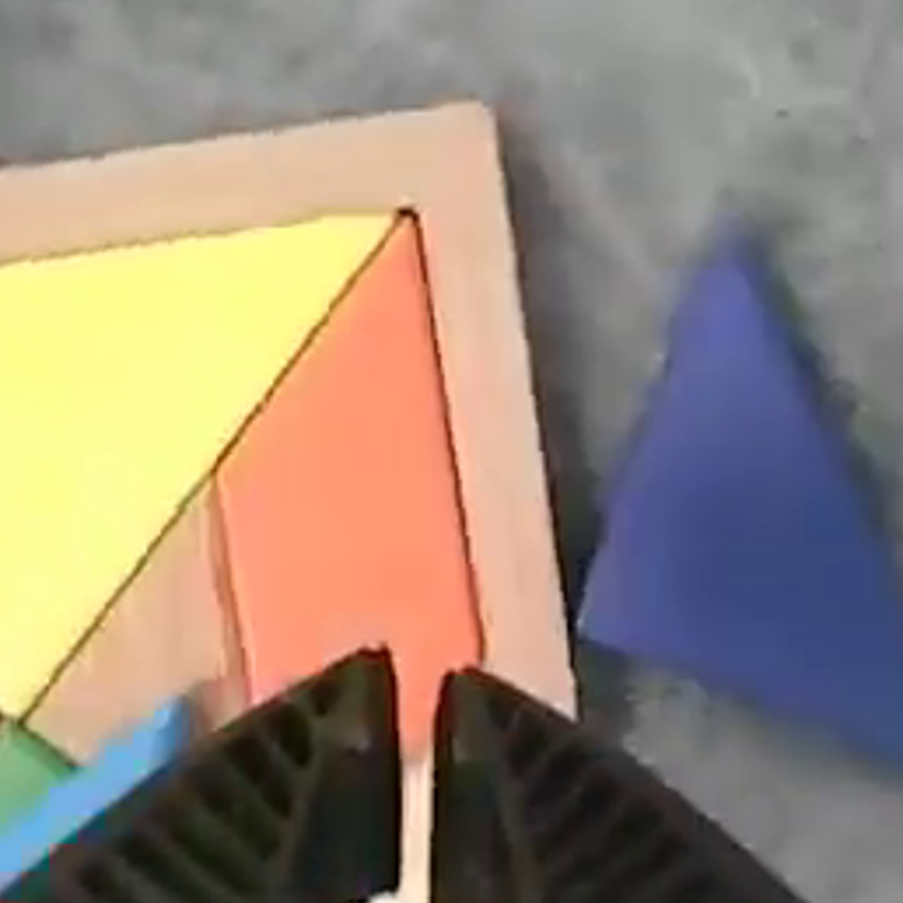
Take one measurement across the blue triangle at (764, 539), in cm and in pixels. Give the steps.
Real size ~ 3.4 cm
Edge pixels: (582, 611), (878, 494)
Size in pixels = sqrt((878 - 582)**2 + (611 - 494)**2) = 318 px
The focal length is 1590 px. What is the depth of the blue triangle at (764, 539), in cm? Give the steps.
Depth = focal length * real size / size in pixels = 1590 * 3.4 / 318 = 17.0 cm
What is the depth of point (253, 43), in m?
0.176
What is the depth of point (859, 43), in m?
0.175
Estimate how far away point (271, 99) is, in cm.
17.7
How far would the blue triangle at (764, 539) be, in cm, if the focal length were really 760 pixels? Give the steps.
Depth = focal length * real size / size in pixels = 760 * 3.4 / 318 = 8.1 cm
